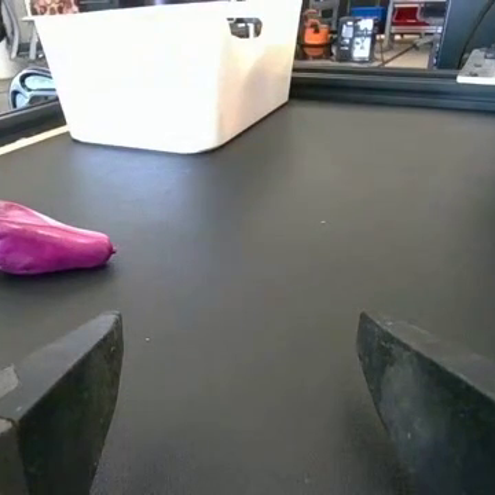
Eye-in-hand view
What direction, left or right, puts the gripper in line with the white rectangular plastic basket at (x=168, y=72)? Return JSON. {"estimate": "left"}
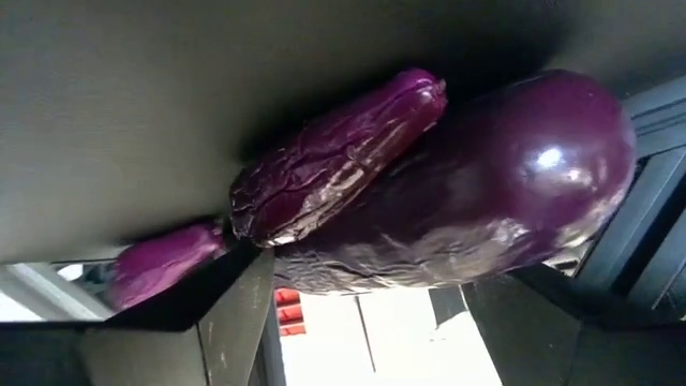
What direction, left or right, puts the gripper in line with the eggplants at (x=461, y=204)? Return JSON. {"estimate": "right"}
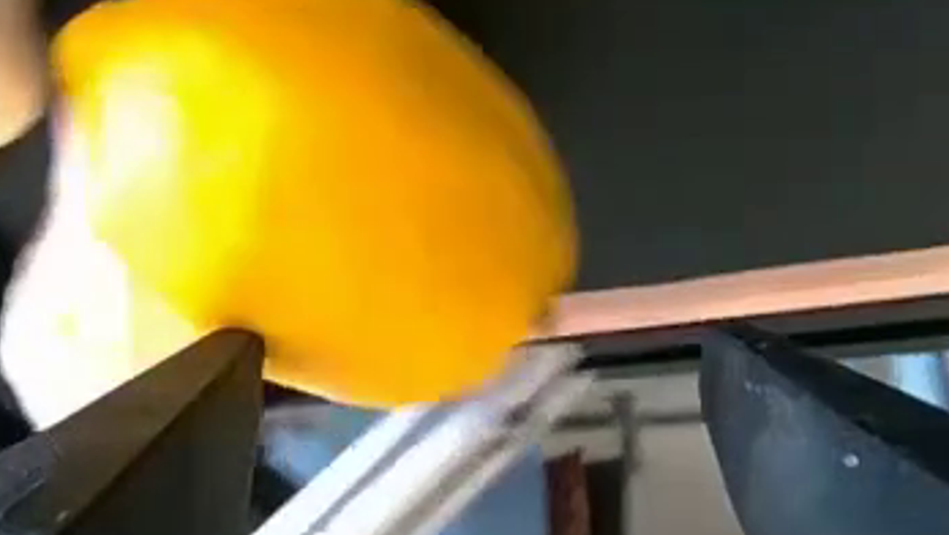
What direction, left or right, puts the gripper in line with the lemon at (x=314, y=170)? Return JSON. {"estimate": "left"}
